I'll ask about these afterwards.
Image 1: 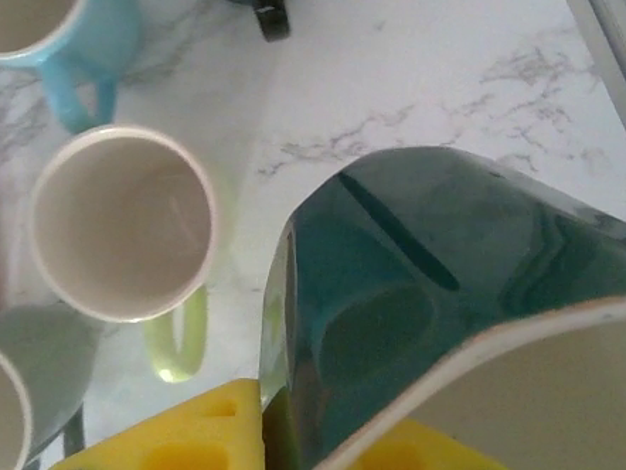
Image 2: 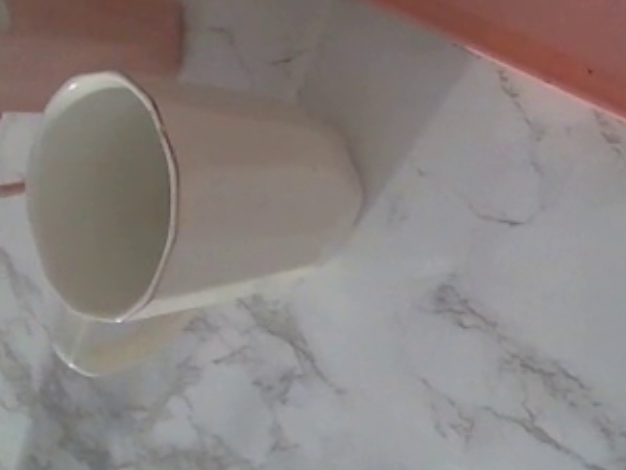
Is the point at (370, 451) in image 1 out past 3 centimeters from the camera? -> yes
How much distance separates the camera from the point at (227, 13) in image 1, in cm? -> Roughly 32.1 centimeters.
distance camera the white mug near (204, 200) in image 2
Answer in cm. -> It's 25.6 centimeters away.
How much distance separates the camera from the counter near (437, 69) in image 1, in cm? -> Somewhere near 32.3 centimeters.
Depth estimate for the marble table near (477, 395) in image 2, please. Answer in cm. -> Roughly 30.7 centimeters from the viewpoint.
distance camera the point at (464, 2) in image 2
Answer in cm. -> Approximately 30.1 centimeters.
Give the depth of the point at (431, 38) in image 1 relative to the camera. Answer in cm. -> Approximately 32.2 centimeters.
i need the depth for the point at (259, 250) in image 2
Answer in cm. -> The point at (259, 250) in image 2 sits about 28.7 centimeters away.
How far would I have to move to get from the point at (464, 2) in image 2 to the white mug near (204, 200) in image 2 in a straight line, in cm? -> Around 12.6 centimeters, point to point.
